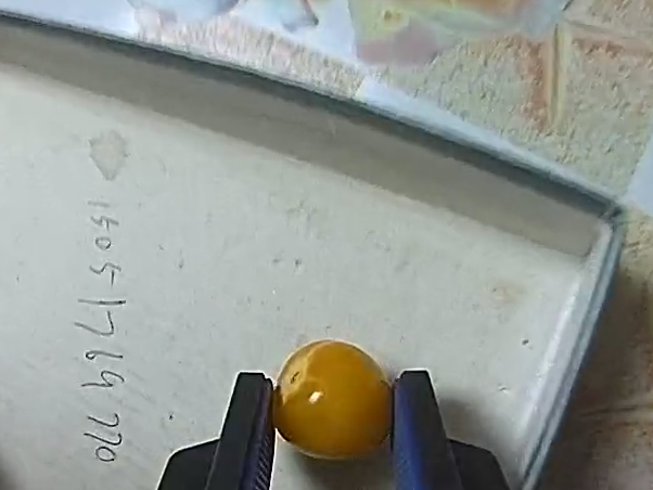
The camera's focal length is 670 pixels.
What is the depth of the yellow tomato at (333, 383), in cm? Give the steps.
Actual size ≈ 2.1 cm
Edge pixels: (329, 460), (336, 341)
Apparent size = √((336 − 329)² + (460 − 341)²) = 119 px
Distance = focal length × actual size / apparent size = 670 × 2.1 / 119 = 11.8 cm
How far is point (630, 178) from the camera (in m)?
0.135
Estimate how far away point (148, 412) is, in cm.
14.5
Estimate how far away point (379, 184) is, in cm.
14.5
